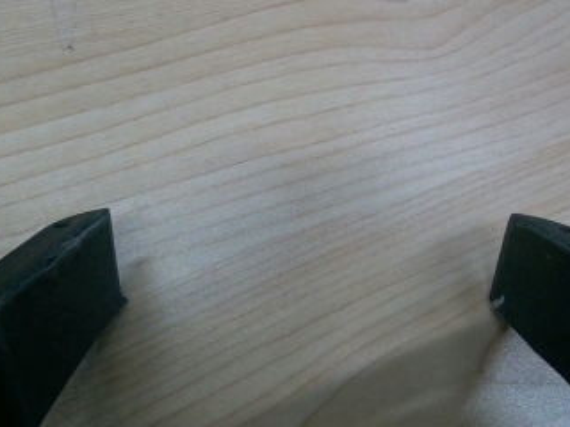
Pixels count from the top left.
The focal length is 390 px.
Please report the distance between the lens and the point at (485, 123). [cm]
15 centimeters

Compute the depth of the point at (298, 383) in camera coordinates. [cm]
11 centimeters

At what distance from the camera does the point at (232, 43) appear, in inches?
6 inches

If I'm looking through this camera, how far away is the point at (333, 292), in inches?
5 inches

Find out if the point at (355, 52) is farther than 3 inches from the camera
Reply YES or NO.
YES

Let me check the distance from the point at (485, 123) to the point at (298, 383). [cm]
11 centimeters

